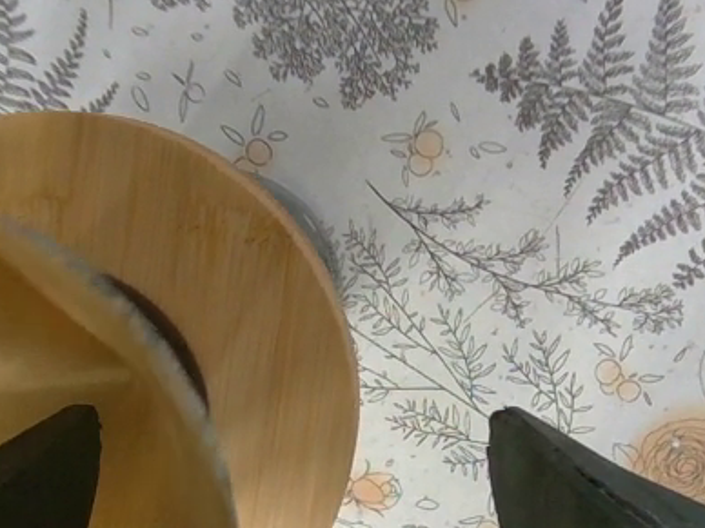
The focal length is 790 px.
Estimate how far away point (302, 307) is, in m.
0.151
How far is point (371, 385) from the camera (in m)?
0.300
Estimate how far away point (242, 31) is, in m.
0.278
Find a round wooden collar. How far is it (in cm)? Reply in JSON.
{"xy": [104, 180], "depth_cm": 15.1}
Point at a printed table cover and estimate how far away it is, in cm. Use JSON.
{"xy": [649, 111], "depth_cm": 26.4}
